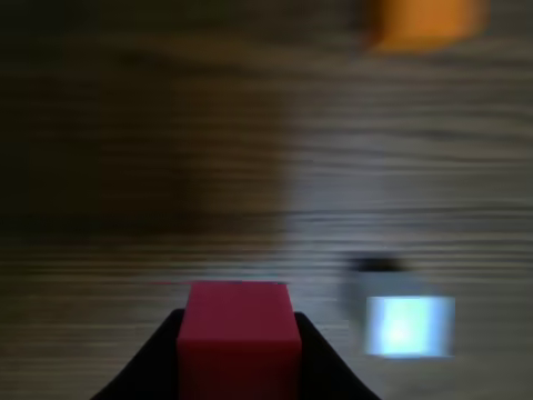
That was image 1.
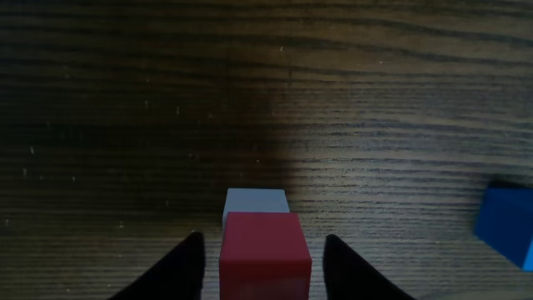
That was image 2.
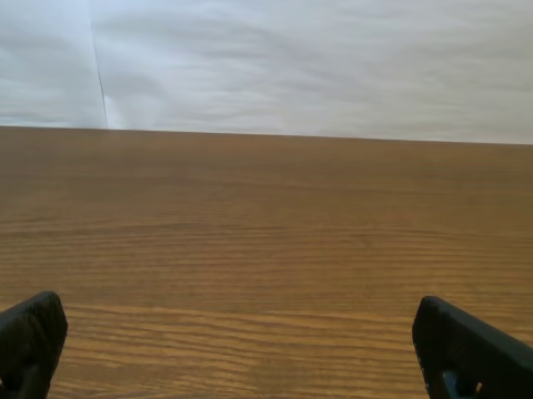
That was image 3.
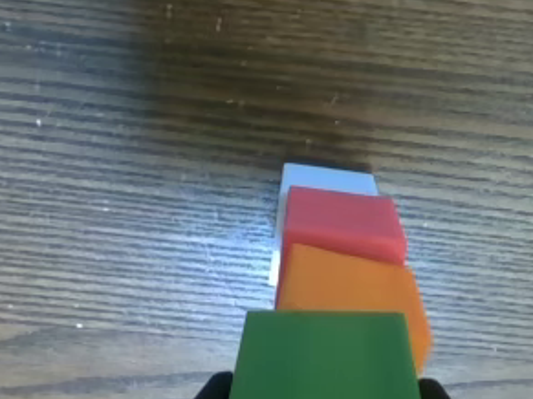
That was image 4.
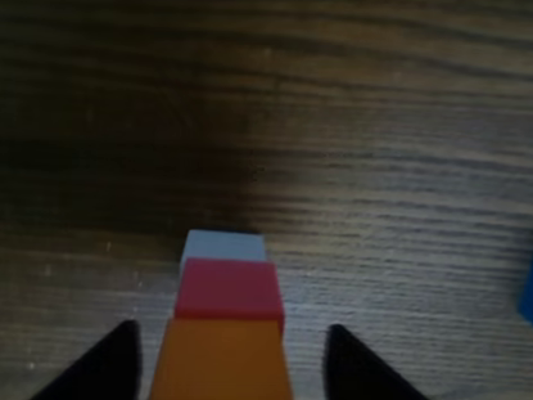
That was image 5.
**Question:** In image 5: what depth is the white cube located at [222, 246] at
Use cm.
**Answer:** 13.5 cm or so.

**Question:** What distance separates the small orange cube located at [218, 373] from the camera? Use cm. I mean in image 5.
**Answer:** Approximately 7.5 cm.

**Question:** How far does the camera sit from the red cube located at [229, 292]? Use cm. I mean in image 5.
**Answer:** Depth: 10.0 cm.

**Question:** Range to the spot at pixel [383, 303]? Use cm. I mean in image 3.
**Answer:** Somewhere near 33.4 cm.

